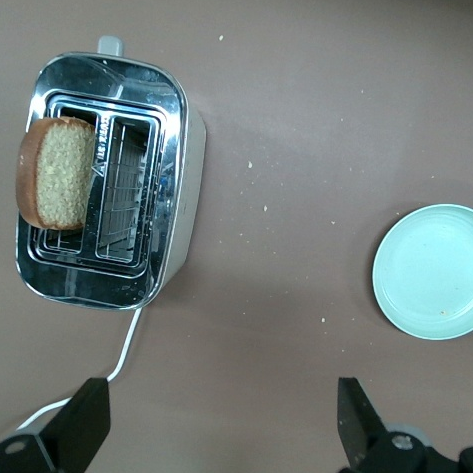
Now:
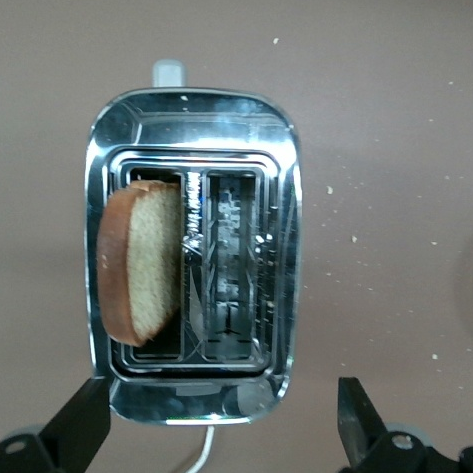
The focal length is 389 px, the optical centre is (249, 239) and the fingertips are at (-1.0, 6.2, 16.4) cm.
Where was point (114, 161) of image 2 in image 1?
[51, 100]
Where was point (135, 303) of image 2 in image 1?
[43, 195]
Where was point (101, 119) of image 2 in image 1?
[45, 68]
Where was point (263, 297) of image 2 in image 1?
[145, 216]
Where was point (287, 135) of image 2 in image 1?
[175, 99]
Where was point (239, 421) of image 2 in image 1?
[116, 308]
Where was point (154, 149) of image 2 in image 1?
[79, 95]
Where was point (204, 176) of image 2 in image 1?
[112, 120]
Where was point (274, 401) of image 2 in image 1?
[146, 299]
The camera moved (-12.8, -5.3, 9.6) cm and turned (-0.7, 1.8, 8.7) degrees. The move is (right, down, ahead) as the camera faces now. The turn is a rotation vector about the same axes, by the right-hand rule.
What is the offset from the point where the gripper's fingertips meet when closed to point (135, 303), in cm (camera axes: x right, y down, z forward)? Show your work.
Same point in image 1: (43, 195)
Lens distortion: small
With the camera's turn undone = (43, 195) rotated by (0.7, -1.8, -8.7) degrees = (22, 223)
Shift in x = 22 − 135 = -113 px
Pixels from centre = 22 − 249 = -227 px
Depth = (focal length × move right − pixels from centre × move ahead) / shift = (389 × (-12.8) − (-227) × 9.6) / (-113) = (-4979.2 − (-2179.2)) / (-113) = -2800 / (-113) = 24.8 cm
Right of the camera = (x − centre x) × depth / focal length = (135 − 249) × 24.8 / 389 = -7.3 cm
Down from the camera = (y − centre y) × depth / focal length = (303 − 239) × 24.8 / 389 = 4.1 cm
Offset = (right, down, depth) − fingertips = (-7.3, 4.1, 24.8) − (-1.0, 6.2, 16.4) = (-6.3, -2.1, 8.4) cm
Between the fingers? no
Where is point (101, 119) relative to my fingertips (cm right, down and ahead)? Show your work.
Same point in image 1: (45, 68)
Lens distortion: small
With the camera's turn undone = (45, 68) rotated by (0.7, -1.8, -8.7) degrees = (3, 94)
Shift in x = 3 − 101 = -98 px
Pixels from centre = 3 − 249 = -246 px
Depth = (focal length × move right − pixels from centre × move ahead) / shift = (389 × (-12.8) − (-246) × 9.6) / (-98) = (-4979.2 − (-2361.6)) / (-98) = -2617.6 / (-98) = 26.7 cm
Right of the camera = (x − centre x) × depth / focal length = (101 − 249) × 26.7 / 389 = -10.2 cm
Down from the camera = (y − centre y) × depth / focal length = (119 − 239) × 26.7 / 389 = -8.2 cm
Offset = (right, down, depth) − fingertips = (-10.2, -8.2, 26.7) − (-1.0, 6.2, 16.4) = (-9.2, -14.4, 10.3) cm
Between the fingers? no
